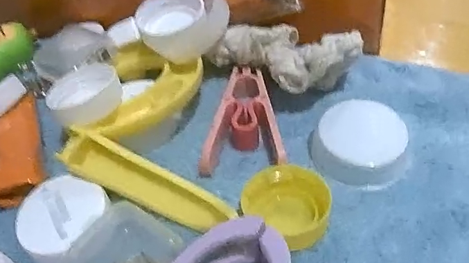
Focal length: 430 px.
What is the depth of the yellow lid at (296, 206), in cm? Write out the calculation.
True span ≈ 3.1 cm
Edges: (256, 175), (326, 229)
Span in the image = √((326 − 256)² + (229 − 175)²) = 88 px
Depth = focal length × true span ÷ span in the image = 430 × 3.1 ÷ 88 = 15.1 cm
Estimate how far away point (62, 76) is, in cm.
18.0
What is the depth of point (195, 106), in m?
0.190
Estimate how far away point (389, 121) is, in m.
0.158
